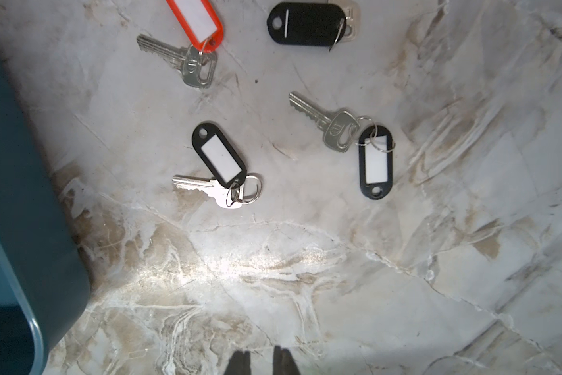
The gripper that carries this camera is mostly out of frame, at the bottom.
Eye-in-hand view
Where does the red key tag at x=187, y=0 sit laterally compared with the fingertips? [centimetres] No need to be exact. 5 centimeters to the left.
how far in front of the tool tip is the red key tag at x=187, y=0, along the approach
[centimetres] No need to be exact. Approximately 14 centimeters.
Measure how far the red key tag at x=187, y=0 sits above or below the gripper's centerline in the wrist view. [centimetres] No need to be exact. 12 centimeters up.
